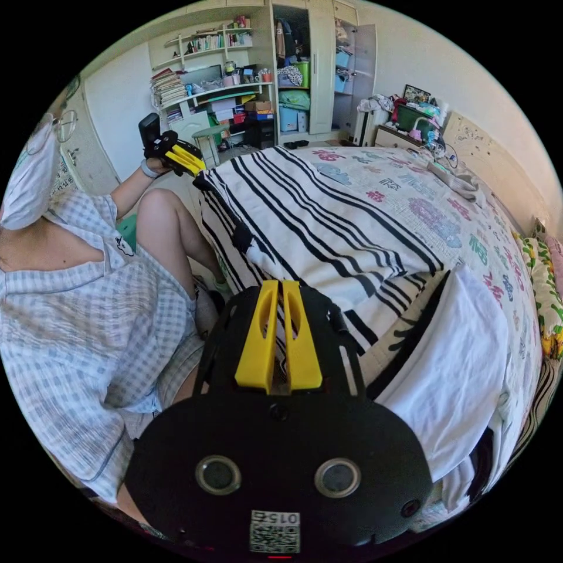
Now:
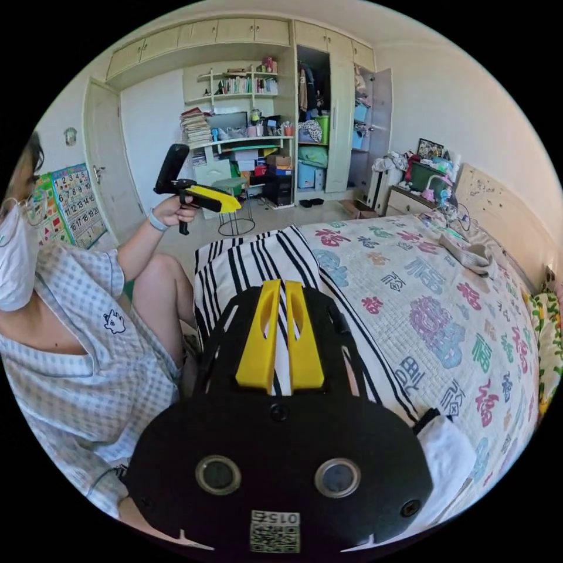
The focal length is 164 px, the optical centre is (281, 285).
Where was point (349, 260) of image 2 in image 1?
[348, 169]
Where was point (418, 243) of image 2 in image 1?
[408, 166]
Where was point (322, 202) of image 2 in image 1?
[307, 143]
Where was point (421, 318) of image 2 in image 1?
[420, 209]
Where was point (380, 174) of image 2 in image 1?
[365, 114]
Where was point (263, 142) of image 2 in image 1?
[240, 90]
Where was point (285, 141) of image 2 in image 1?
[264, 86]
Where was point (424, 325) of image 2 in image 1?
[423, 214]
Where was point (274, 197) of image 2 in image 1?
[257, 143]
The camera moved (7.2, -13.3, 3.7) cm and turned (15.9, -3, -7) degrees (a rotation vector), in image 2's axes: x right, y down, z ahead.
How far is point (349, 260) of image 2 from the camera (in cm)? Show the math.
Match in image 1: (348, 169)
Lens distortion: too large to triangulate
Depth by eye ≈ 43.1 cm
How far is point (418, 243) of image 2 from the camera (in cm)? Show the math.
Match in image 1: (408, 166)
Lens distortion: too large to triangulate
Depth by eye ≈ 52.1 cm
